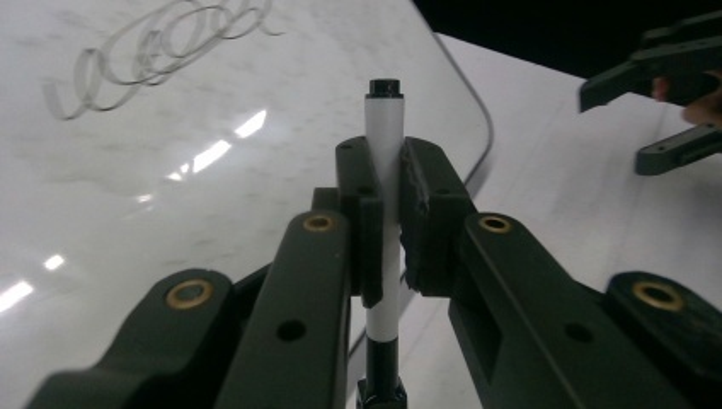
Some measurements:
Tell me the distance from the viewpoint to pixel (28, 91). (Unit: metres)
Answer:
Roughly 0.147 m.
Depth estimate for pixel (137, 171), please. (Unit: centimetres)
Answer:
It's about 16.3 cm away.
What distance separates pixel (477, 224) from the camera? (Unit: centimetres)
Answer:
It's 8.0 cm away.
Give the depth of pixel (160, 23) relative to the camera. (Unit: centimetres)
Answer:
18.2 cm, roughly.
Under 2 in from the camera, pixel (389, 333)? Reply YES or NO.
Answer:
NO
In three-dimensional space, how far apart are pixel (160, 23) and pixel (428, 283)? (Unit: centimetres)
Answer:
Close to 18.4 cm.
